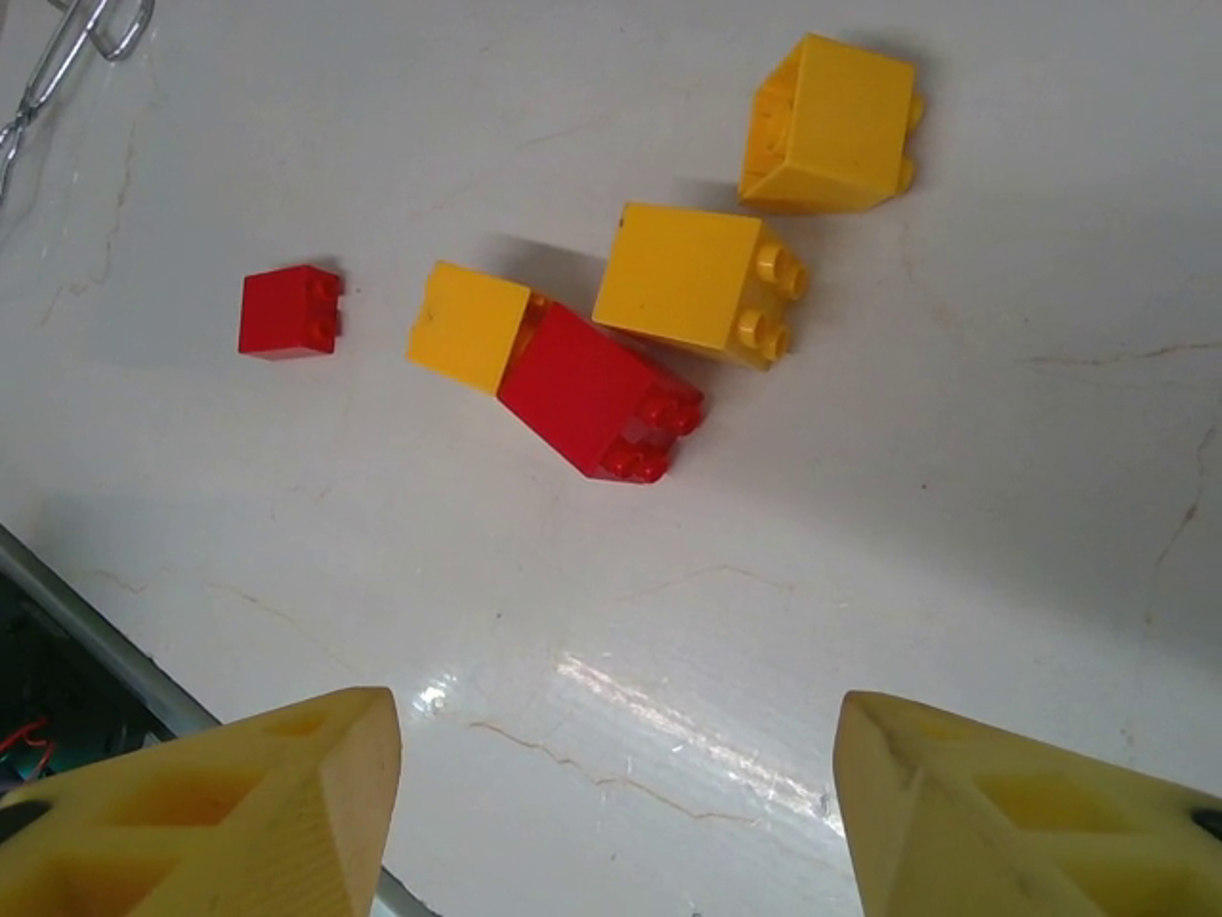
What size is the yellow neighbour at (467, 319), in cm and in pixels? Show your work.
Real span ≈ 3.1 cm
Endpoints: (448, 376), (484, 274)
Span in pixels = √((484 − 448)² + (376 − 274)²) = 108 px
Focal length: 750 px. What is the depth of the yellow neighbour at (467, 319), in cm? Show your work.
Distance from the camera = focal length × real span ÷ span in pixels = 750 × 3.1 ÷ 108 = 21.5 cm
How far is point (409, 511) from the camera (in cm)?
26.3
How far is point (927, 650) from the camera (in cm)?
17.6
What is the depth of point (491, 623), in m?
0.241
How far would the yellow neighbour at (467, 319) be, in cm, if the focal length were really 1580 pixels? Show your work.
Distance from the camera = focal length × real span ÷ span in pixels = 1580 × 3.1 ÷ 108 = 45.4 cm
